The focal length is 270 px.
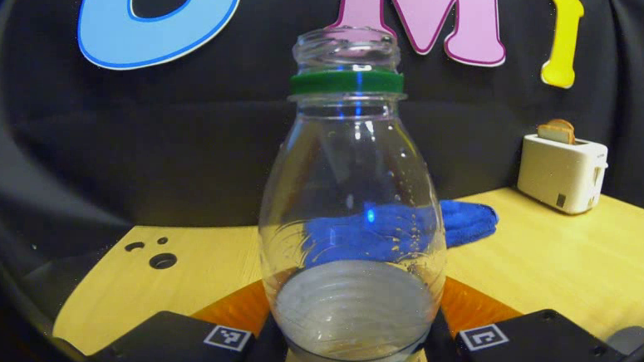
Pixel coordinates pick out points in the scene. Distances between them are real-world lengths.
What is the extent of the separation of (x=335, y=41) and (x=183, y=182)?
16.61 inches

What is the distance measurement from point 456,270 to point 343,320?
0.869 feet

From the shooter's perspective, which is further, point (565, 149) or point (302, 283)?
point (565, 149)

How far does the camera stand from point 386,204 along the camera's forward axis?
0.073 m

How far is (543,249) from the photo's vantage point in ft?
0.877

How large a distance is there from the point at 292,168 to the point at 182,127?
15.05 inches

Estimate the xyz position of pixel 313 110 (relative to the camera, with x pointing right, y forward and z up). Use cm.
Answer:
(-0.3, 7.8, 2.4)

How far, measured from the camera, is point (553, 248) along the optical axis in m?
0.260

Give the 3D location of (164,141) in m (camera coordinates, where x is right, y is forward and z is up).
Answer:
(-0.264, 0.385, 0.065)

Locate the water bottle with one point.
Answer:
(353, 210)

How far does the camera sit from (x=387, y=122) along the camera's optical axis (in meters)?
0.076

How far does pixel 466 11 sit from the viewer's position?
339 millimetres

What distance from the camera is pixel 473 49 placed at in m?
0.381

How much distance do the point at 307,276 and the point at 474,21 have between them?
54.1cm

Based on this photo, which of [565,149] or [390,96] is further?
[565,149]

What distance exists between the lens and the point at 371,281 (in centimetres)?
7.5

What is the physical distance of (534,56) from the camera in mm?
411
